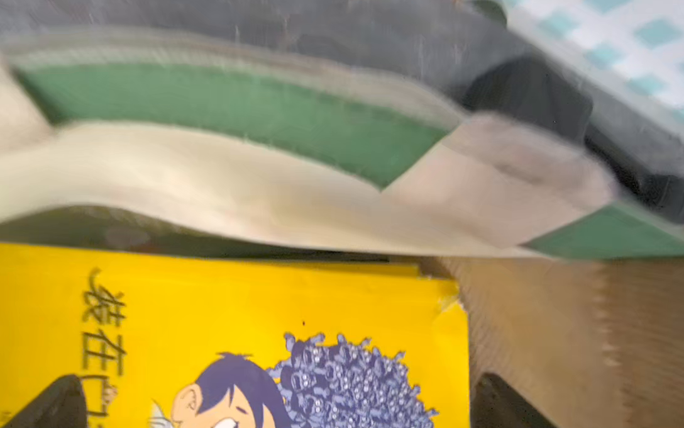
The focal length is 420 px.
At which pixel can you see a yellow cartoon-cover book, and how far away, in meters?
[52, 325], 0.147 meters

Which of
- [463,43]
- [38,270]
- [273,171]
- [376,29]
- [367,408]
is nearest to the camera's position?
[273,171]

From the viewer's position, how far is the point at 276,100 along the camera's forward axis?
8.9 centimetres

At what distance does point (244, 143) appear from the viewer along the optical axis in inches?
4.12

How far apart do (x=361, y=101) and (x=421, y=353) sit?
134 mm

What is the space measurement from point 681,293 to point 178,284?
15.3 centimetres

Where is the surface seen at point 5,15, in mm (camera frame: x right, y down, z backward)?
(-224, -123, -240)

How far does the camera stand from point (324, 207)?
13.7 centimetres

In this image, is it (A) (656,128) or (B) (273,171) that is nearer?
(B) (273,171)

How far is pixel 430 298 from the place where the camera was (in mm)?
199

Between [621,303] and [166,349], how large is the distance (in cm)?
14.8

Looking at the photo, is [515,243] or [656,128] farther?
[656,128]

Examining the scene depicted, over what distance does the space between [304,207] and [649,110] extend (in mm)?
494

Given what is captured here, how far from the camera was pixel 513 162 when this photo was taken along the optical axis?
0.326 ft

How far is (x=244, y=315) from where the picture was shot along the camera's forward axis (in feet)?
0.557

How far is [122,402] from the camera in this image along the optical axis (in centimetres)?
15.2

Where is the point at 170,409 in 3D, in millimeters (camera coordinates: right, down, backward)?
(-65, 67, -157)

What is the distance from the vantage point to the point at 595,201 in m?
0.103
